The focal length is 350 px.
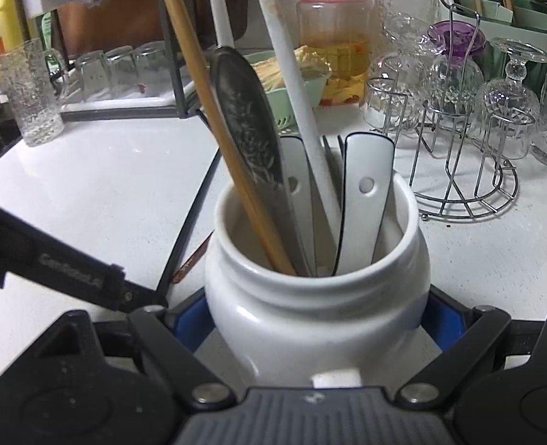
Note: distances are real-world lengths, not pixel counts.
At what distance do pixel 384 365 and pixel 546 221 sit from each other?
26.8cm

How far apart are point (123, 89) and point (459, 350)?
22.47 inches

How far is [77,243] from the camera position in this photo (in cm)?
29.2

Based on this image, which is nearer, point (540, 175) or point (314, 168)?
point (314, 168)

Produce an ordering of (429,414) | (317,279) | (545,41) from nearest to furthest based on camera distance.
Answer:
(429,414) → (317,279) → (545,41)

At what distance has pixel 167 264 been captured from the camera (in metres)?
0.263

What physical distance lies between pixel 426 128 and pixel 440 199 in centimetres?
9.2

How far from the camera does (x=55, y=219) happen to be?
320 mm

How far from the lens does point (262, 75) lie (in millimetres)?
360

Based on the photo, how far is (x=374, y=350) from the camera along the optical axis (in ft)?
0.302

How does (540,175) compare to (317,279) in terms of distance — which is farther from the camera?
(540,175)

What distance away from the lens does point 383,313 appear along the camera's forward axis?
0.292 feet

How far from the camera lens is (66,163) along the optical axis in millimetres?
406

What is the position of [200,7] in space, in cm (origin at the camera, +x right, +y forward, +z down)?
(-11.1, 42.8, -29.8)

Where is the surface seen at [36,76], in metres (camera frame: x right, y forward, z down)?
(-0.367, 0.417, -0.210)

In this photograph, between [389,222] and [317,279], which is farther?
[389,222]

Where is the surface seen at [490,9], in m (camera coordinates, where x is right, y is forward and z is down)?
(0.263, 0.322, -0.265)

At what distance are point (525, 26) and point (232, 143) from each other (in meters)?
0.413

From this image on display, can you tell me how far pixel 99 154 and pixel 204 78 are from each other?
1.250 ft

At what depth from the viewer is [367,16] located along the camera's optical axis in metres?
0.383

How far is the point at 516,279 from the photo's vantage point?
0.216m

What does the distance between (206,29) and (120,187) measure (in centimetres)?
25.9

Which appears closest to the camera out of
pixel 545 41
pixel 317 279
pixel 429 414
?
pixel 429 414
